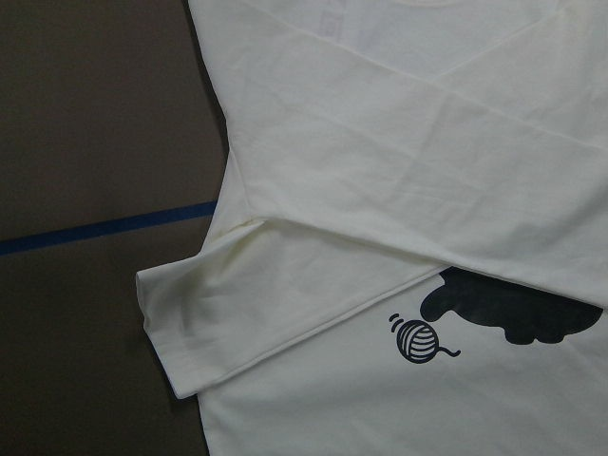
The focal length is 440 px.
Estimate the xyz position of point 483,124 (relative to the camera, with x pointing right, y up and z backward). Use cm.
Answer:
(14.7, 8.7, -36.3)

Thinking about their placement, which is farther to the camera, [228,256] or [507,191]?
[507,191]

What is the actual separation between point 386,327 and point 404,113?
0.558ft

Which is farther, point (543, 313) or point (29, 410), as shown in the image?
point (543, 313)

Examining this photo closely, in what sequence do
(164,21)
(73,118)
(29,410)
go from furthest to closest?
(164,21)
(73,118)
(29,410)

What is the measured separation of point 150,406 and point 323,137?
0.756 feet

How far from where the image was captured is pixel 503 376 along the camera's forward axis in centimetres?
32.5

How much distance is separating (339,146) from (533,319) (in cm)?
20.0

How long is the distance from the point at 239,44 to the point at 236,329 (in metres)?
0.224

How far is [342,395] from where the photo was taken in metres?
0.313

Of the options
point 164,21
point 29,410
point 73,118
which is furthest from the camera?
point 164,21

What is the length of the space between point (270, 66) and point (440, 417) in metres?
0.295

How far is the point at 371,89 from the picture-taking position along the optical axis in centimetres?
35.9

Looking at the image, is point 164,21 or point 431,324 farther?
point 164,21

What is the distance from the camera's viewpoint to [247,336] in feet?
1.027

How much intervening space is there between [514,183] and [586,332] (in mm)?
127

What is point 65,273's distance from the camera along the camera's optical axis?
308 millimetres

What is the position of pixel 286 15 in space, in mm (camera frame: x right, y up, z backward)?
(-15, 177, -364)

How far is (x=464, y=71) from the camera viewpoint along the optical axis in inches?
14.64

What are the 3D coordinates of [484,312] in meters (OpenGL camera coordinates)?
(0.136, -0.062, -0.336)

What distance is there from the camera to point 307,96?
0.352 metres

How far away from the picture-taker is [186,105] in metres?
0.340

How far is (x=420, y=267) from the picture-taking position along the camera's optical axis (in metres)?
0.335
